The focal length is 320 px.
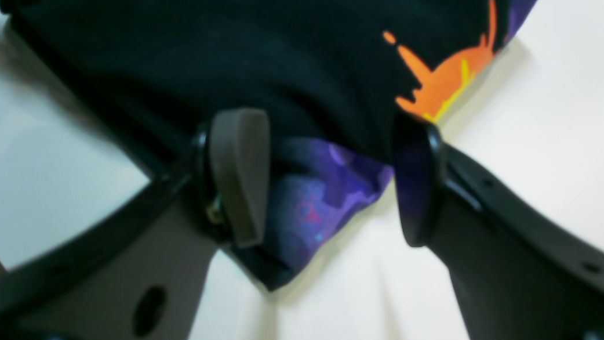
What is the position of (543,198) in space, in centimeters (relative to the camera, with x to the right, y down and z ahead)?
(13.7, 1.6, 16.9)

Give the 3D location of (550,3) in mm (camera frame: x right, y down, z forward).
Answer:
(172, -115, 200)

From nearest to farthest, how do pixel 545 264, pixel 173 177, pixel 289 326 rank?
pixel 545 264 → pixel 173 177 → pixel 289 326

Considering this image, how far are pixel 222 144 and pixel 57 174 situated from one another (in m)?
0.16

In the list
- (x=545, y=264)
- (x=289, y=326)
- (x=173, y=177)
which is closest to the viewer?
(x=545, y=264)

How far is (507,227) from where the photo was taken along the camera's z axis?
0.06 meters

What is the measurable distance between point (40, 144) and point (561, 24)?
338 mm

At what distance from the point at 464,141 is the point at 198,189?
154mm

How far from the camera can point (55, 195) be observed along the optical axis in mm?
191

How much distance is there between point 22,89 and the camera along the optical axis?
8.00 inches

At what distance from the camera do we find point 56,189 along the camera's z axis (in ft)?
0.63

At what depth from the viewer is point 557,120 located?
180 mm

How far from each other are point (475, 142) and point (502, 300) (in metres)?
0.14

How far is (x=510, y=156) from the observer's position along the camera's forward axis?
175 millimetres

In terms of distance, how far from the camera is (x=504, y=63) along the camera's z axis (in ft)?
0.62

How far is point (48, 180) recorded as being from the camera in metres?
0.19

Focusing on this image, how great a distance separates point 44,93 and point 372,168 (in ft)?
0.66

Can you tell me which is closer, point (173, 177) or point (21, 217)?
point (173, 177)

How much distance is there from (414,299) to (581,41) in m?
0.20

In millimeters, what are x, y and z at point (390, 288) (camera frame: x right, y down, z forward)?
(46, 61, 163)

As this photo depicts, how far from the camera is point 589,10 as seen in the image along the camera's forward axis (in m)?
0.20

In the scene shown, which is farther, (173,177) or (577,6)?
(577,6)
